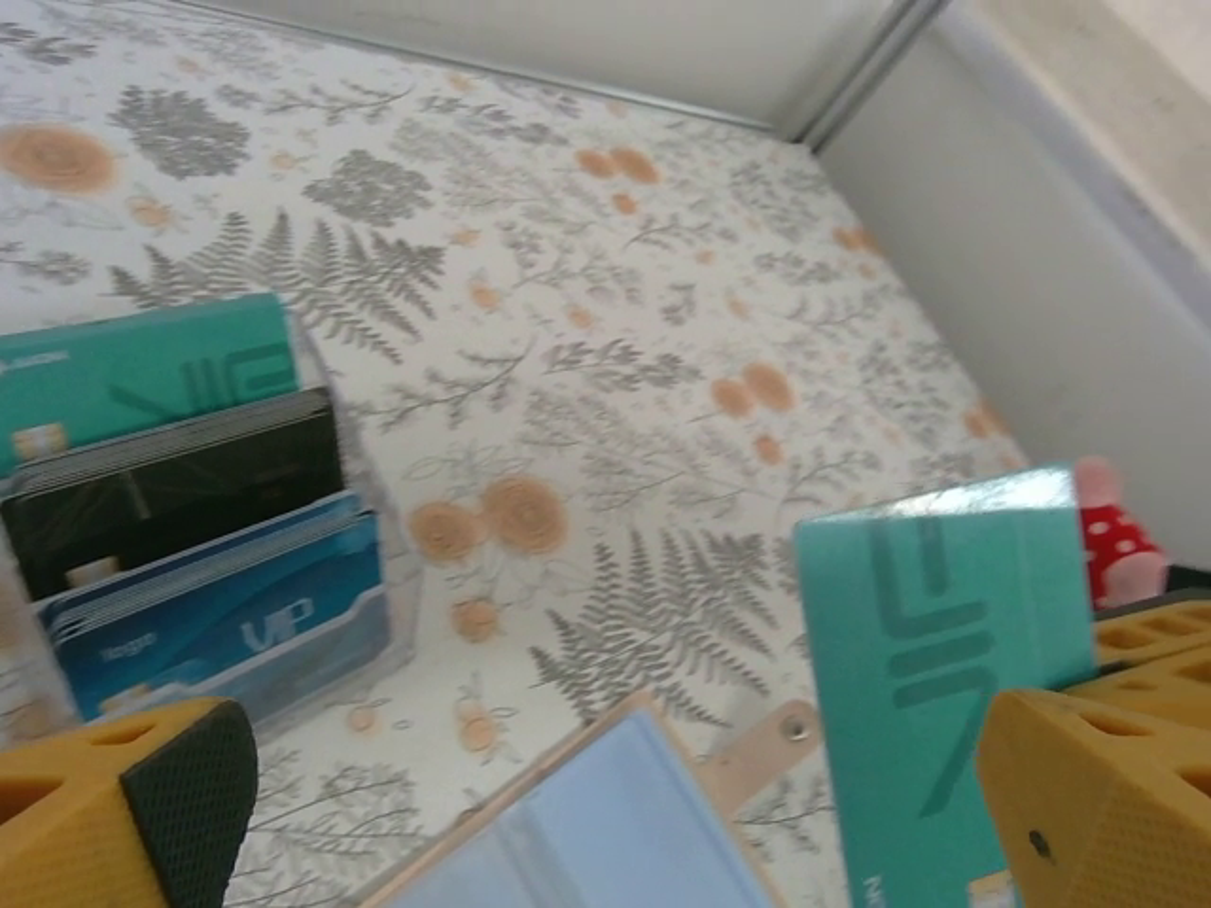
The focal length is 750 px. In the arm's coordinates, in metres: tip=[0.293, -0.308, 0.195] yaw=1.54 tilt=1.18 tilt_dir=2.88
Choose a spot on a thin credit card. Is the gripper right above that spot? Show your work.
Thin credit card: pixel (95, 511)
Going straight down, the gripper lands: below the image
Gap right in the image: about -0.087 m
Gap up in the image: about 0.079 m
Image right, in the arm's axes = (cos(yaw), sin(yaw)) = (cos(1.54), sin(1.54)) = (0.031, 1.000)
Image up, in the arm's axes = (-sin(yaw), cos(yaw)) = (-1.000, 0.031)
Move = gap right * image right + gap up * image up = -0.087 * (0.031, 1.000) + 0.079 * (-1.000, 0.031) = (-0.082, -0.085) m
Target = tip + move = (0.293, -0.308) + (-0.082, -0.085) = (0.211, -0.393) m
Distance to move = sqrt((-0.082)^2 + (-0.085)^2) = 0.118 m
Lined up (within 0.02 m)? 0.118 >= 0.02, so no
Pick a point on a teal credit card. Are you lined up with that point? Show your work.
Teal credit card: pixel (943, 596)
Going straight down, the gripper lands: below the image
Gap right in the image: about 0.058 m
Gap up in the image: about 0.029 m
Image right, in the arm's axes = (cos(yaw), sin(yaw)) = (cos(1.54), sin(1.54)) = (0.031, 1.000)
Image up, in the arm's axes = (-sin(yaw), cos(yaw)) = (-1.000, 0.031)
Move = gap right * image right + gap up * image up = 0.058 * (0.031, 1.000) + 0.029 * (-1.000, 0.031) = (-0.027, 0.059) m
Target = tip + move = (0.293, -0.308) + (-0.027, 0.059) = (0.266, -0.249) m
Distance to move = sqrt((-0.027)^2 + 0.059^2) = 0.065 m
Lined up (within 0.02 m)? 0.065 >= 0.02, so no
